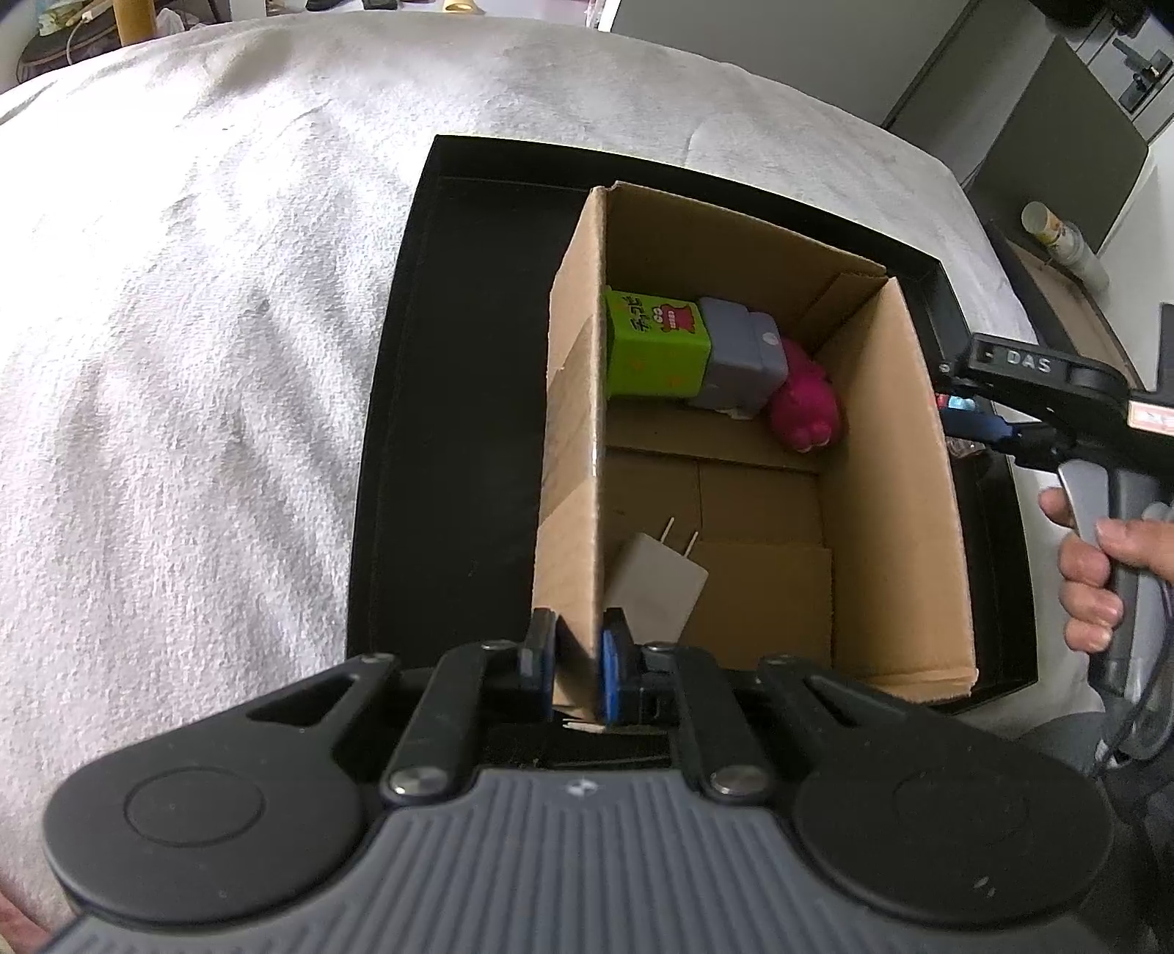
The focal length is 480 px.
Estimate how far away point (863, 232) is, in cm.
28.0
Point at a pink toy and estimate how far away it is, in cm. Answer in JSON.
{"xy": [805, 409], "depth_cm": 21.0}
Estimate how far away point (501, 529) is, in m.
0.209
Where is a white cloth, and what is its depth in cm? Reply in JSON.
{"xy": [205, 200], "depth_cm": 23.9}
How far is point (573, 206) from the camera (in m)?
0.269
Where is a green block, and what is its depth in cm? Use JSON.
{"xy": [658, 339], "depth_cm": 19.1}
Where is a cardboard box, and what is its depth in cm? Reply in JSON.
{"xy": [833, 558], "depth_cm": 21.8}
